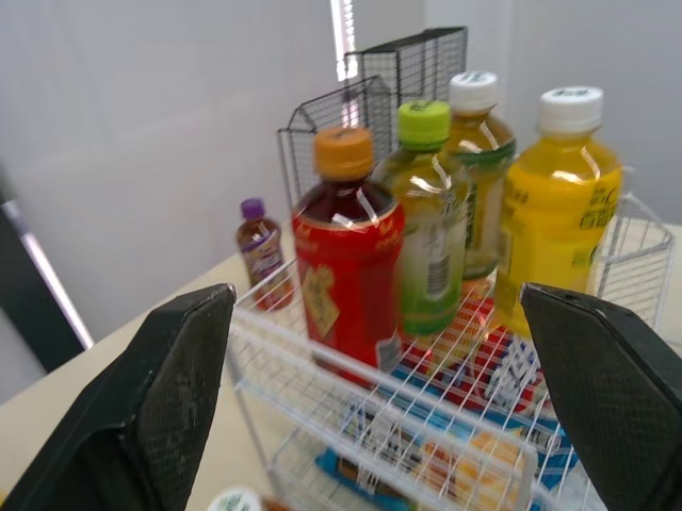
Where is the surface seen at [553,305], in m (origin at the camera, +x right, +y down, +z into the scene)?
(0.044, 0.011, 0.089)

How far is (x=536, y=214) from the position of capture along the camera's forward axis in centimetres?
23.8

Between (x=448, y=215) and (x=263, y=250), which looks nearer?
(x=448, y=215)

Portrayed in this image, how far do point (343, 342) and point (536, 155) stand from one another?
0.152m

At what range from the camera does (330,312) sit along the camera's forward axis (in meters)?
0.235

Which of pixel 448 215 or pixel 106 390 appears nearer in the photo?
pixel 106 390

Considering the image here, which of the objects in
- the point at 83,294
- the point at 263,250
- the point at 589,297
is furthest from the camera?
the point at 83,294

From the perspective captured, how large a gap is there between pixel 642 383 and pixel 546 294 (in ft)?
0.103

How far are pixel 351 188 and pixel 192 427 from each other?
0.539ft

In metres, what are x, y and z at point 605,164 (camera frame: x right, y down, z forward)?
(0.137, -0.047, 0.218)

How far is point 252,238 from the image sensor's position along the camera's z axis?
53.8cm

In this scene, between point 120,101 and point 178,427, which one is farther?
point 120,101

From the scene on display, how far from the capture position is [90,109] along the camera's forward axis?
0.698m

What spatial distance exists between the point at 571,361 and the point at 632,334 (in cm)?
1.5

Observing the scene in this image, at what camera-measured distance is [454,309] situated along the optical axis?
0.968 feet

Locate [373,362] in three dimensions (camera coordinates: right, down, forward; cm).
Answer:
(1.8, 6.5, 25.5)

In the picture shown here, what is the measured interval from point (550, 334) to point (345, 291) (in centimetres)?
14.0

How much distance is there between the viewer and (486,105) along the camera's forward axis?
0.881 feet

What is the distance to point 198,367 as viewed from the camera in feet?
0.252

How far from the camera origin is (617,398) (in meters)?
0.068

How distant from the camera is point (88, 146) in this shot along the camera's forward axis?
718 millimetres

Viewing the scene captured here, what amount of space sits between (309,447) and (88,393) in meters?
0.358

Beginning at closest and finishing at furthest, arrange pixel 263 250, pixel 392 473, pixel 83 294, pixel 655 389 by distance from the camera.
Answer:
pixel 655 389, pixel 392 473, pixel 263 250, pixel 83 294
